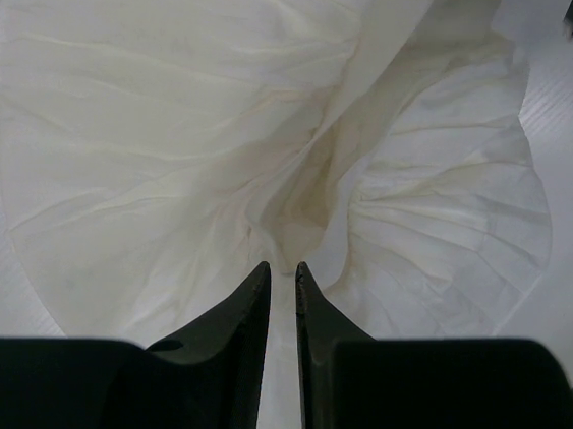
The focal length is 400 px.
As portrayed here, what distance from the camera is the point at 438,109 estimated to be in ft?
0.830

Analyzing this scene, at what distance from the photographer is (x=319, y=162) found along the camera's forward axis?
251mm

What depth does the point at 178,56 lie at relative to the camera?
233 mm

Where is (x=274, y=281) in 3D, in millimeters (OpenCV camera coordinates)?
(-8, 42, 251)

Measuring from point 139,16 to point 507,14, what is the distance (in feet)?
0.763

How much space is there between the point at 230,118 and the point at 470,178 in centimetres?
16.1

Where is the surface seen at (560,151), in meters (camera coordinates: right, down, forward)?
(0.195, -0.045, 0.278)

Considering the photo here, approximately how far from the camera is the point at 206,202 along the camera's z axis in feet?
0.813

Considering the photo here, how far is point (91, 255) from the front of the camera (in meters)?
0.238

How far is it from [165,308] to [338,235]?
0.385 feet

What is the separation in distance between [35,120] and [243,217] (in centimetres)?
12.9

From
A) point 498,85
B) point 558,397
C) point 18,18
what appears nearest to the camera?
point 558,397

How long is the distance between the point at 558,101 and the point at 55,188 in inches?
13.07

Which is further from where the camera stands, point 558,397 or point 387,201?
point 387,201

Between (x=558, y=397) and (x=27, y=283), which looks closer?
(x=558, y=397)

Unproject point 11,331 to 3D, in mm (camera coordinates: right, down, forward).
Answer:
(-162, 69, 236)

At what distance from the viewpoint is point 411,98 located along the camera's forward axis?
24.9cm

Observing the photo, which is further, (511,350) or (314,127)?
(314,127)

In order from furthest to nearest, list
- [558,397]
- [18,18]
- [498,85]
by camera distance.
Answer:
1. [498,85]
2. [18,18]
3. [558,397]

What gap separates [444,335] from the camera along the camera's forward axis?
0.906ft

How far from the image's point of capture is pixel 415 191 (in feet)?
0.844

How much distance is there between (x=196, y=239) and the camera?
250 millimetres

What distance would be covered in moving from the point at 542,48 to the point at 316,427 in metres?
0.309
